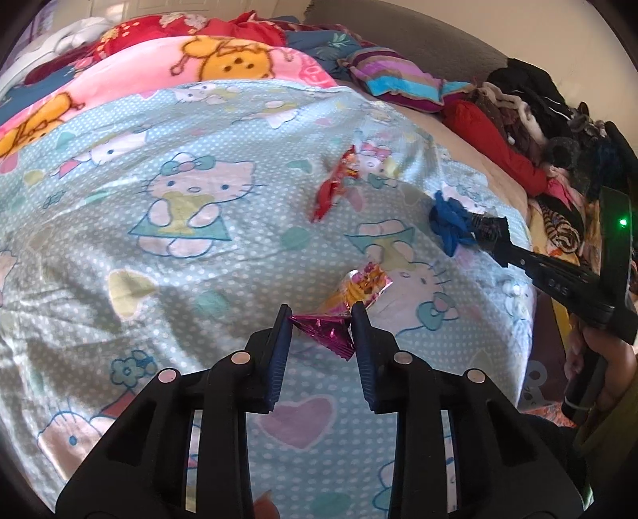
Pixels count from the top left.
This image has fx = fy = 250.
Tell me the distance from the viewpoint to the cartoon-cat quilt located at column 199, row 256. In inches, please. 5.8
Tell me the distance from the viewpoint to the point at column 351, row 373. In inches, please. 4.8
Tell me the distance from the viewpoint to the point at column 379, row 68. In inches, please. 22.0
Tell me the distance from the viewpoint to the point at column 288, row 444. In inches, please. 3.6
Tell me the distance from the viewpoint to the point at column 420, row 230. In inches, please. 9.1
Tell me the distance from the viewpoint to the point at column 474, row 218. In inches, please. 9.2
